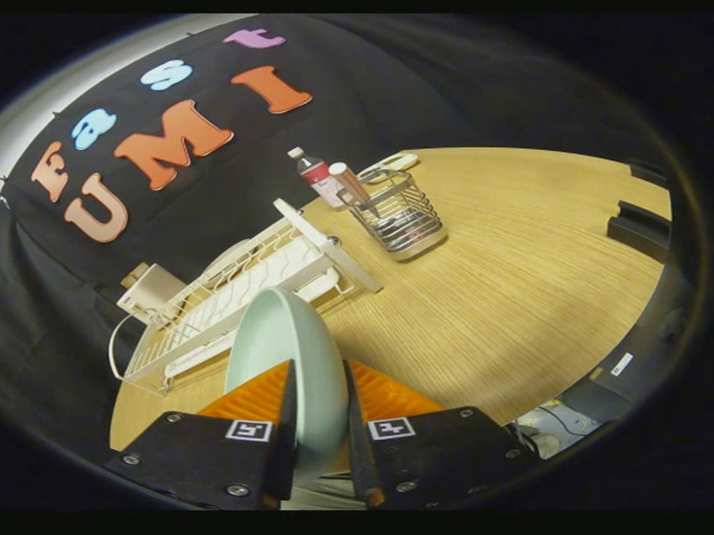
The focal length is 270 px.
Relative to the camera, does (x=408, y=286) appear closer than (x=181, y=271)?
Yes

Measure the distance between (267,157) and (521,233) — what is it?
734mm

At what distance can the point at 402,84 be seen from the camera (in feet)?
2.257

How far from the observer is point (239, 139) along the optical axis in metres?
0.658

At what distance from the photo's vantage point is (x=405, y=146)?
0.816 meters

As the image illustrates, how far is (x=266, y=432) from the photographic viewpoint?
0.205ft

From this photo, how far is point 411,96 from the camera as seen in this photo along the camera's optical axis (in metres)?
0.717

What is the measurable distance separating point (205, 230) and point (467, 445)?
90.2 centimetres

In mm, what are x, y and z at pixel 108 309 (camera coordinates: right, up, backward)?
(-983, -196, -707)

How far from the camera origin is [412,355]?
185 mm

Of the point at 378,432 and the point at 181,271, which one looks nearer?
the point at 378,432

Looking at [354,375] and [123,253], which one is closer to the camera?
[354,375]

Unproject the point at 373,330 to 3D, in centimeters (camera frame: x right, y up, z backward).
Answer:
(1.6, -6.3, -22.8)

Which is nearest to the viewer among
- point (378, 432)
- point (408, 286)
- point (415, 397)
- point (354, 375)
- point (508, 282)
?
point (378, 432)

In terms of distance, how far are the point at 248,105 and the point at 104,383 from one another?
1310 millimetres

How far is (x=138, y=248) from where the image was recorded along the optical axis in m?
0.703

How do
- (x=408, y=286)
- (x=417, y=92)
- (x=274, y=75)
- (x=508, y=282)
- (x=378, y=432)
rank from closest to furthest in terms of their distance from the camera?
(x=378, y=432), (x=508, y=282), (x=408, y=286), (x=274, y=75), (x=417, y=92)

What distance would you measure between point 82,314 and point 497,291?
1.268 metres

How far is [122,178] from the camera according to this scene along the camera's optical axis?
569mm

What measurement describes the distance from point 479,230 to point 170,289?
723 mm

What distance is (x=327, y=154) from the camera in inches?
30.14

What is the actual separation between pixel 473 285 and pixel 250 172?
29.38 inches

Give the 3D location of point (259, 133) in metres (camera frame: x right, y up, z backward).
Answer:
(-0.272, 0.471, -0.669)
